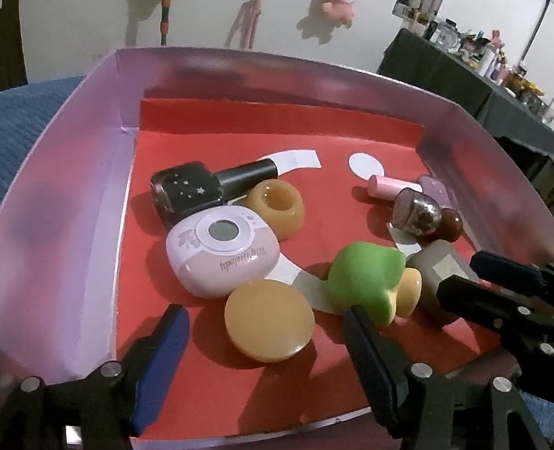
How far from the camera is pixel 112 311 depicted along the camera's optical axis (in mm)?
116

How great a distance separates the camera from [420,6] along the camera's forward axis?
112.5 centimetres

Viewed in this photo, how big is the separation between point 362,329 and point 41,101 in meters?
0.334

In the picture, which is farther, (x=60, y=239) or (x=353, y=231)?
(x=353, y=231)

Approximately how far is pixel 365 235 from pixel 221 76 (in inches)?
5.86

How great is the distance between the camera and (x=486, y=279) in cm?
16.0

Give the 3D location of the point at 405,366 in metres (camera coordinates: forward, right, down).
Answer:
(0.073, 0.038, 0.040)

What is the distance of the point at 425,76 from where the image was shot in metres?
1.150

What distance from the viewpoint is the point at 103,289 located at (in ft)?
0.399

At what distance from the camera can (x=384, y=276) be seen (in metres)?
0.126

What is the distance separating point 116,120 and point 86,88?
63mm

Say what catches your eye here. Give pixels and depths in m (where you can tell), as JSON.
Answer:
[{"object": "green-and-cream toy", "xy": [368, 281], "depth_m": 0.127}, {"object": "black bottle", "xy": [209, 182], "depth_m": 0.157}, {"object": "pink-walled tray", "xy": [41, 235], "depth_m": 0.085}, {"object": "pink round-cornered case", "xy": [221, 252], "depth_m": 0.124}, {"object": "orange ring", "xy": [277, 209]}, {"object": "flat orange disc", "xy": [270, 319], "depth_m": 0.115}]

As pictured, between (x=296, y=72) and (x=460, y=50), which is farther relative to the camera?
(x=460, y=50)

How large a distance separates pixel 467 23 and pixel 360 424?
2026mm

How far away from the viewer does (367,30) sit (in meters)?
1.220

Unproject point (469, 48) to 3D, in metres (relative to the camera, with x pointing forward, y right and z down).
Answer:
(1.162, 1.071, -0.976)

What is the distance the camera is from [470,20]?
117.4 centimetres

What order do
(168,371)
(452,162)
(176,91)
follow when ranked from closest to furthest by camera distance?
(168,371)
(176,91)
(452,162)
